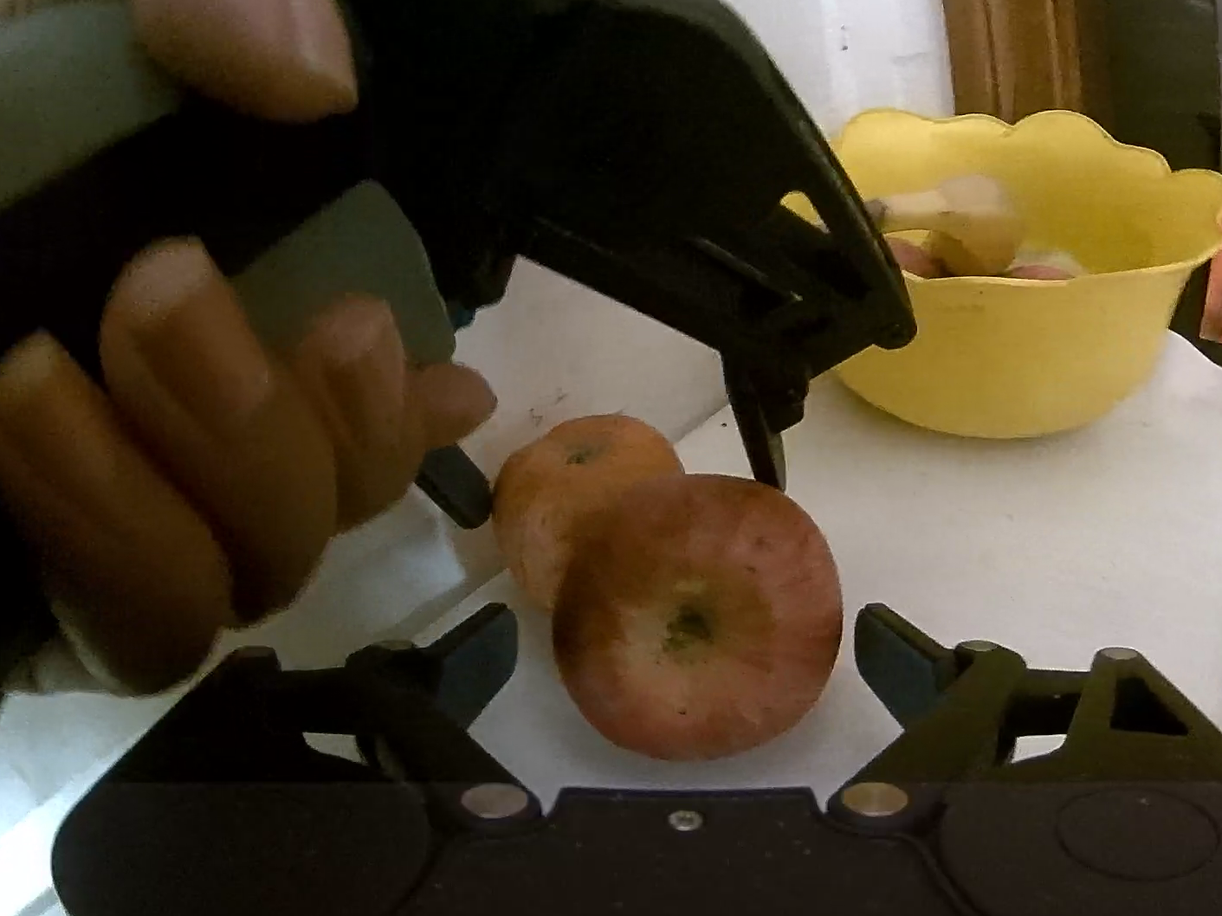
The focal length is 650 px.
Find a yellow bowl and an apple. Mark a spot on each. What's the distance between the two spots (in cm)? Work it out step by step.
Yellow bowl: pixel (1003, 359), depth ≈ 19.8 cm
Apple: pixel (700, 602), depth ≈ 13.8 cm
Offset across the image ≈ 12.2 cm
Depth offset = 19.8 - 13.8 = 6.0 cm
Straight-line distance = √(offset across the image² + depth offset²) = √(12.2² + 6.0²) = 13.6 cm
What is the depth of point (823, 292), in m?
0.115
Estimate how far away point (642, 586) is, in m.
0.141
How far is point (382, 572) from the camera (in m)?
0.204
